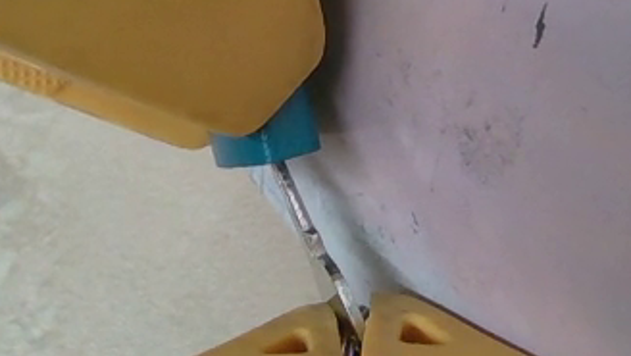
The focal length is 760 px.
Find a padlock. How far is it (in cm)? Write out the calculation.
Location: (266, 147)
Edge pixels: (217, 164), (315, 115)
Span in pixels = √((315 − 217)² + (164 − 115)²) = 110 px
Real span ≈ 1.3 cm
Distance from the camera = focal length × real span / span in pixels = 760 × 1.3 / 110 = 9.0 cm
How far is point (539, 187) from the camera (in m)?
0.067
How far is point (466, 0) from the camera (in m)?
0.072
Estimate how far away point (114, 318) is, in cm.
20.8
